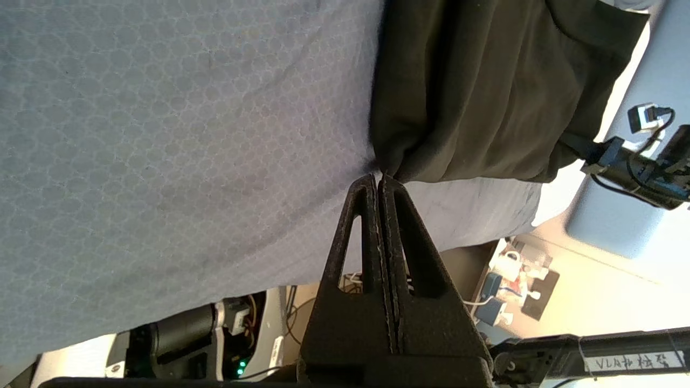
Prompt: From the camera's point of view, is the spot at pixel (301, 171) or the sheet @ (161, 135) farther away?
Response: That would be the spot at pixel (301, 171).

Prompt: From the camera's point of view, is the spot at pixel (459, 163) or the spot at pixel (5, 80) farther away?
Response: That would be the spot at pixel (459, 163).

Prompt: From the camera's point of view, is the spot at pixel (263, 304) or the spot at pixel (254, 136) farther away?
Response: That would be the spot at pixel (263, 304).

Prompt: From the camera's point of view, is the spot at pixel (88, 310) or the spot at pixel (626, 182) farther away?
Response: That would be the spot at pixel (626, 182).

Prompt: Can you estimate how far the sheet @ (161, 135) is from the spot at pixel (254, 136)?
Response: They're about 4.9 cm apart.

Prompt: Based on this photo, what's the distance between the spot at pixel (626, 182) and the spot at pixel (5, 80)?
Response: My estimate is 70.8 cm.

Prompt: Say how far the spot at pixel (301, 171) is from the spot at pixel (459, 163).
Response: Somewhere around 18.2 cm.

